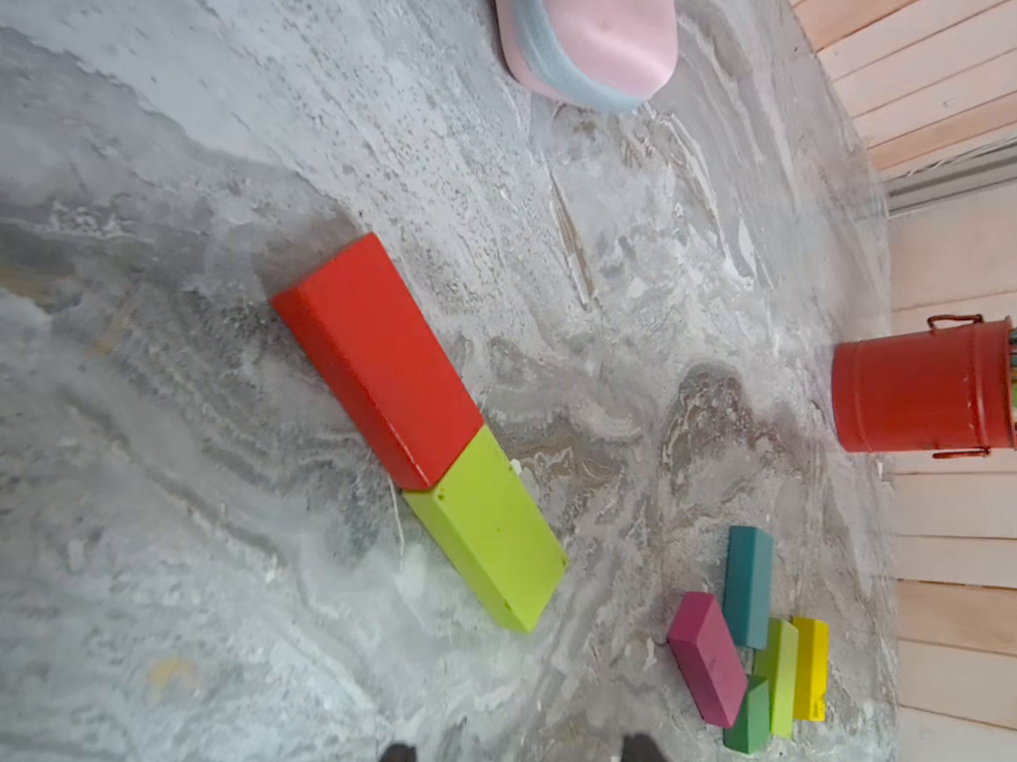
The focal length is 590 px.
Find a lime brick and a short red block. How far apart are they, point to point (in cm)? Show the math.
Lime brick: pixel (479, 511), depth ≈ 17.6 cm
Short red block: pixel (350, 313), depth ≈ 14.7 cm
Difference across the image ≈ 5.8 cm
Depth difference = 17.6 - 14.7 = 2.9 cm
Total distance = √(difference across the image² + depth difference²) = √(5.8² + 2.9²) = 6.5 cm
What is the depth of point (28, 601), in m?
0.111
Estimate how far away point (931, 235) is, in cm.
72.0
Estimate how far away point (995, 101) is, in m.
0.606
